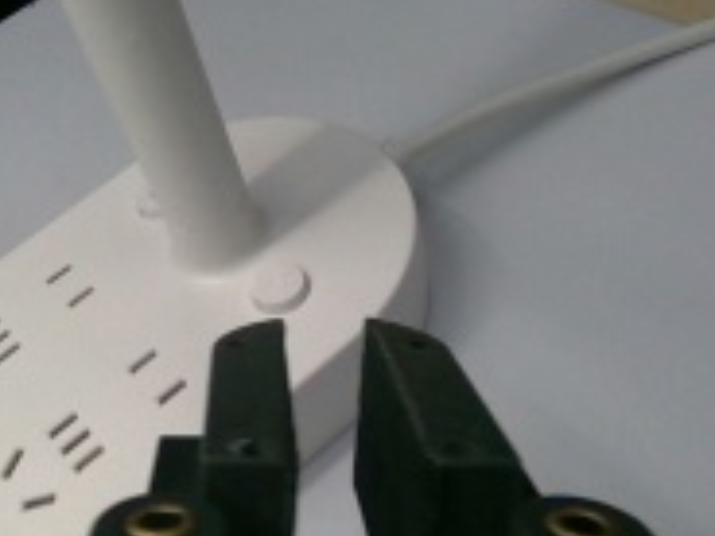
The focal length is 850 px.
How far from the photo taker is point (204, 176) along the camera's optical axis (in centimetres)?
19.4

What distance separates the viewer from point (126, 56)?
0.167 meters

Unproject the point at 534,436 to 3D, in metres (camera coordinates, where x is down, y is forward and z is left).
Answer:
(0.040, 0.206, -0.041)

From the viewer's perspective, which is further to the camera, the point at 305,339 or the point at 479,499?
the point at 305,339

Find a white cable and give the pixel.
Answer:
[674,44]

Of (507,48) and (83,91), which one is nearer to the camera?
(507,48)

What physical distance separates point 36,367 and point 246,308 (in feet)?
0.182

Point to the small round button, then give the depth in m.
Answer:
(281,281), 0.207 m

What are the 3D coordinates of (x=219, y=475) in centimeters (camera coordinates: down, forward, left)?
(1.9, 7.3, 1.2)

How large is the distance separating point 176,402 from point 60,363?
3.6 centimetres

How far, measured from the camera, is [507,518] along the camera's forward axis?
75 millimetres

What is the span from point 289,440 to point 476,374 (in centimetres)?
14.5

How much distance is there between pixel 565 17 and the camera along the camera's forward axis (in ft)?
1.019

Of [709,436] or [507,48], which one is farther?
[507,48]

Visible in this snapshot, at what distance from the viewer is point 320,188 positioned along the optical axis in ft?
0.754

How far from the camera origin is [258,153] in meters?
0.244

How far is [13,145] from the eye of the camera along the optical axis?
0.323m

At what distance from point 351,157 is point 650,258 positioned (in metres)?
0.083

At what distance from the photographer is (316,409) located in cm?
19.9
